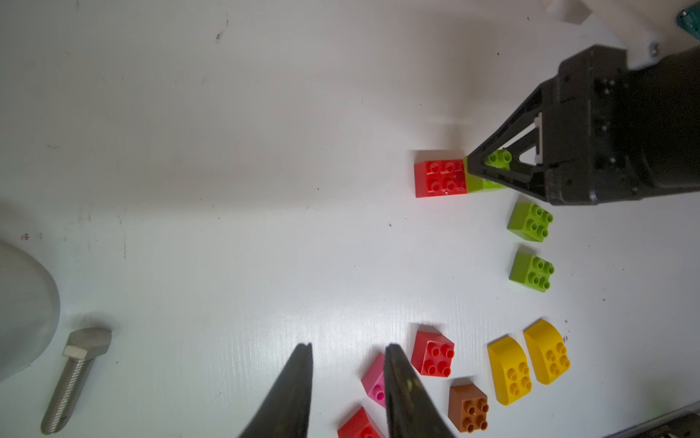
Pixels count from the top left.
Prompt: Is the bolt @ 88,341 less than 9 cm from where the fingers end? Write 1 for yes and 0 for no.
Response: 0

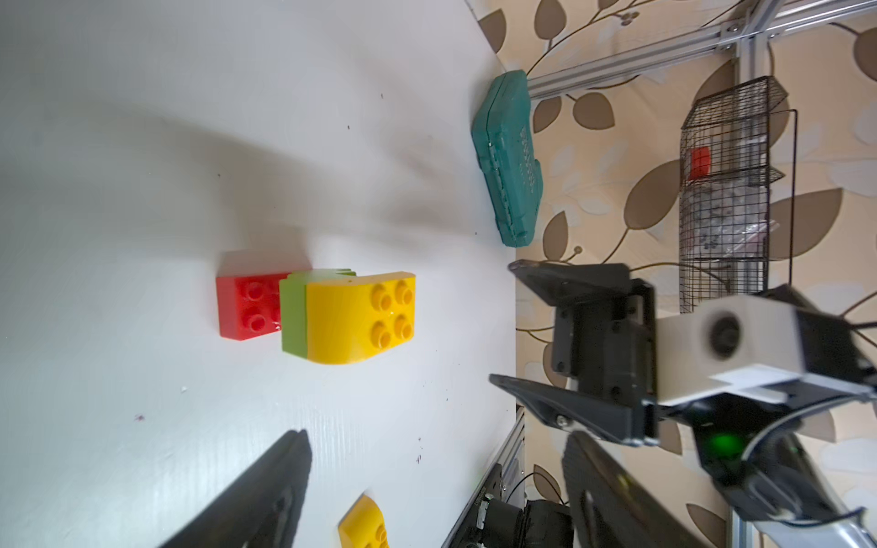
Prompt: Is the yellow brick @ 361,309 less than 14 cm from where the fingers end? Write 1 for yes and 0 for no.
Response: 1

